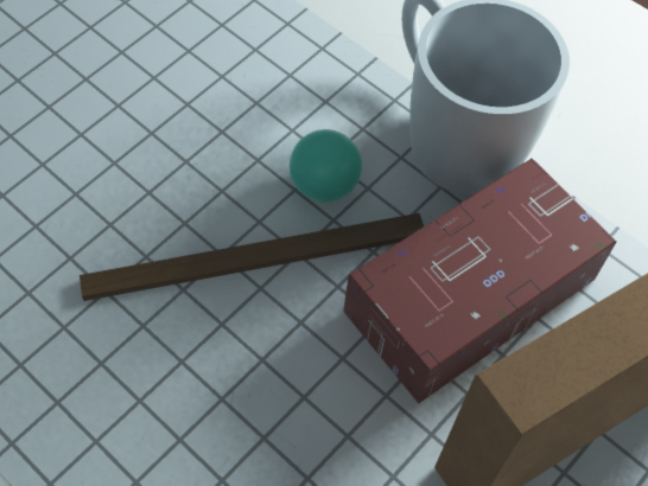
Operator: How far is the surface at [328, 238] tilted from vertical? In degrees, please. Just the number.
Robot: 90
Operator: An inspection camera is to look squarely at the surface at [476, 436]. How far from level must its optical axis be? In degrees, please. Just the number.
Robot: 0
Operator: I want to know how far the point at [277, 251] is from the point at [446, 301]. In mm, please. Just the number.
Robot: 109
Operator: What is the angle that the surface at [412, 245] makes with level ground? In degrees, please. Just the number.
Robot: 0
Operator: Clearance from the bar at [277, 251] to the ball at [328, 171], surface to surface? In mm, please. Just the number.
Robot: 16
